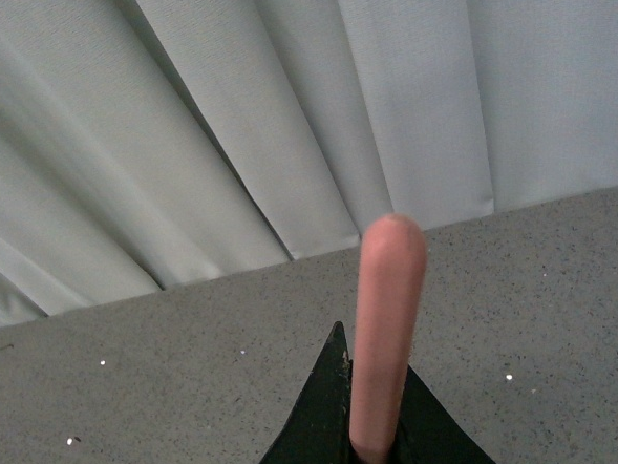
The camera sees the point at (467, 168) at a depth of 0.382 m.
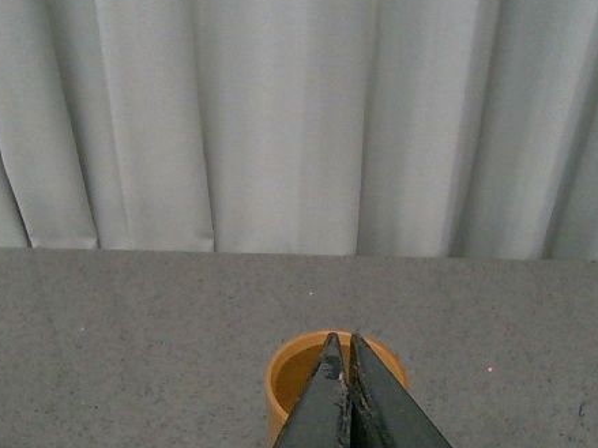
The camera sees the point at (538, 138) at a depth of 0.594 m.
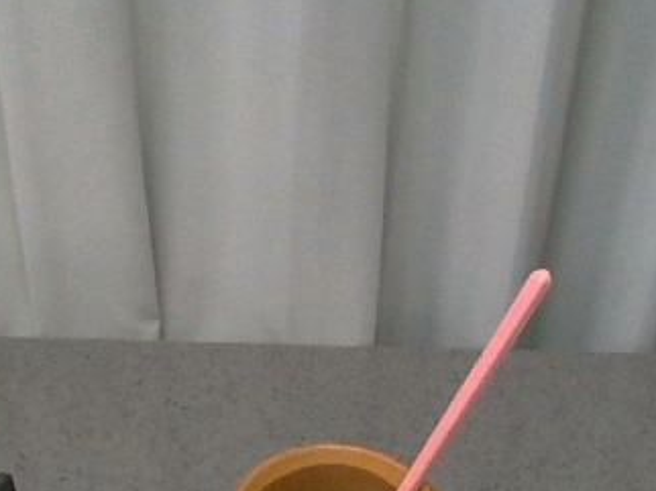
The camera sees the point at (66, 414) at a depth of 0.543 m.
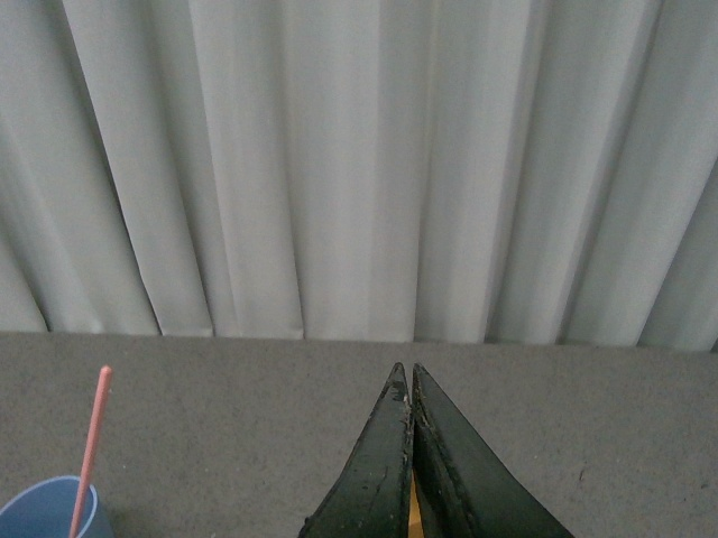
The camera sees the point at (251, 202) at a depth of 0.557 m.
